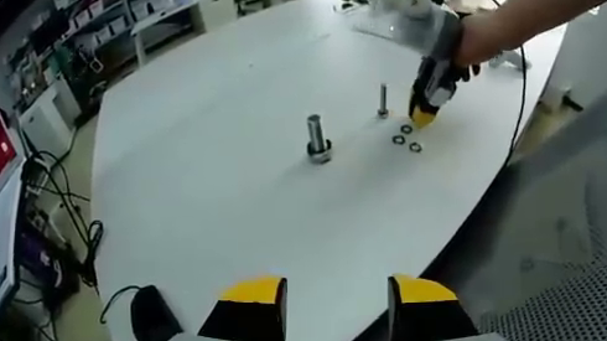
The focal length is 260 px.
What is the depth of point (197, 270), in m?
0.270
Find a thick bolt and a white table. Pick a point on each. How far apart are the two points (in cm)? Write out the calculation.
Thick bolt: pixel (317, 137), depth ≈ 34.1 cm
White table: pixel (231, 182), depth ≈ 36.0 cm
Difference across the image ≈ 14.3 cm
Depth difference = 36.0 − 34.1 = 1.9 cm
Straight-line distance = √(difference across the image² + depth difference²) = √(14.3² + 1.9²) = 14.4 cm
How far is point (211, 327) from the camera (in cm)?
6.6
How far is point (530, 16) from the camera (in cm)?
19.4
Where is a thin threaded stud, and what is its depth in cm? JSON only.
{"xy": [383, 99], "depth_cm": 40.0}
